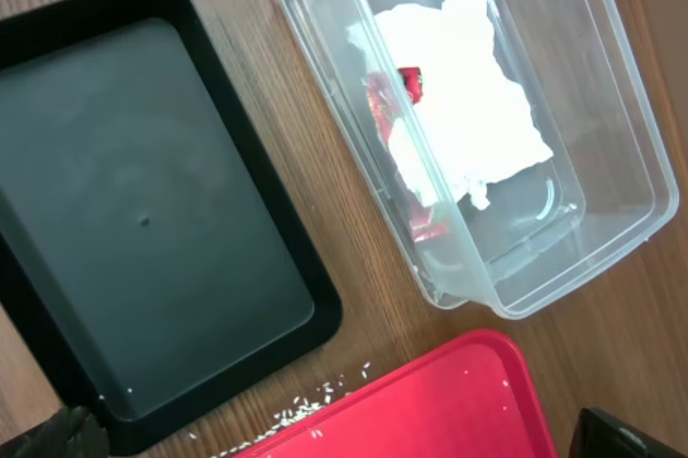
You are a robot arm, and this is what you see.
How far apart are the fingertips and the red serving tray located at (430,457)? 35.9cm in a straight line.
